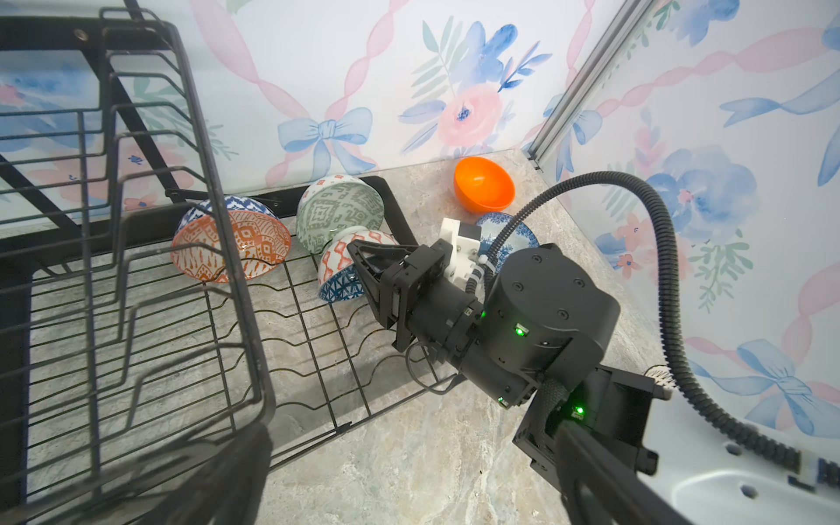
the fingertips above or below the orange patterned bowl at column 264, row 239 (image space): below
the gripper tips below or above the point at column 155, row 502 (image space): above
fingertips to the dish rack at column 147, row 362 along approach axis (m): 0.172
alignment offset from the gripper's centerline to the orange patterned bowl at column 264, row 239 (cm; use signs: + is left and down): (19.1, 5.1)
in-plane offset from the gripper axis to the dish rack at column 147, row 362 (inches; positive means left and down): (10.7, 5.0)
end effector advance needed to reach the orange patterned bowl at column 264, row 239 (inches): 11.9
